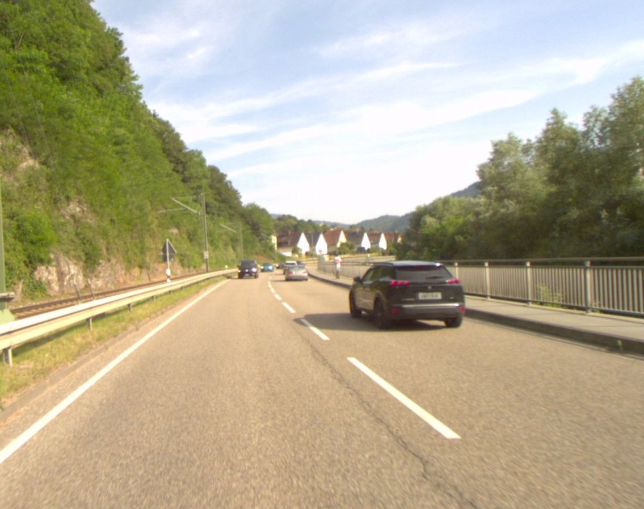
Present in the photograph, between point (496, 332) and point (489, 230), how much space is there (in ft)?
162

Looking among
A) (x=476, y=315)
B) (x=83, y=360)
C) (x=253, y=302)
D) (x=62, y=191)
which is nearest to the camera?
(x=83, y=360)

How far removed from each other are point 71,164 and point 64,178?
120cm

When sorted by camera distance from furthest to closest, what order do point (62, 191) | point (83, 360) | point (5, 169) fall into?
1. point (62, 191)
2. point (5, 169)
3. point (83, 360)

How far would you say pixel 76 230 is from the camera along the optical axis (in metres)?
32.2

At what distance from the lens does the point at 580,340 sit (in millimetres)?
10231

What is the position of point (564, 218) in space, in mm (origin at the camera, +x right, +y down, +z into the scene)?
(15619, -2367, 39158)

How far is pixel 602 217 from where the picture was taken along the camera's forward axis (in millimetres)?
44016

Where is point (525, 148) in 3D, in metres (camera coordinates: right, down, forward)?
(17.55, -9.53, 52.44)

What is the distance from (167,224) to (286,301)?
46.3m

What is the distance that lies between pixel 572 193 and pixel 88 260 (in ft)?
108

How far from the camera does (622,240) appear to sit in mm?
35206

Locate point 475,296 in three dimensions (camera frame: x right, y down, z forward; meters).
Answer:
(2.64, 0.79, 10.22)

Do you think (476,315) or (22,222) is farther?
(22,222)

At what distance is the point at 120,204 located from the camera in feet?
135

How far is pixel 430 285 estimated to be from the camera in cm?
1071

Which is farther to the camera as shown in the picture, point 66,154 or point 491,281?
point 66,154

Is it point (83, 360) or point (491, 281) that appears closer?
point (83, 360)

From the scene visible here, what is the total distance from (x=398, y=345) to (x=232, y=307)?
1028cm

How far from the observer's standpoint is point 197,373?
7.77m

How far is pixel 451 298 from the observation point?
33.0 ft

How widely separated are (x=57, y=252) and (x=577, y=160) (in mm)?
35153

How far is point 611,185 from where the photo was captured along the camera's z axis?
43.9m
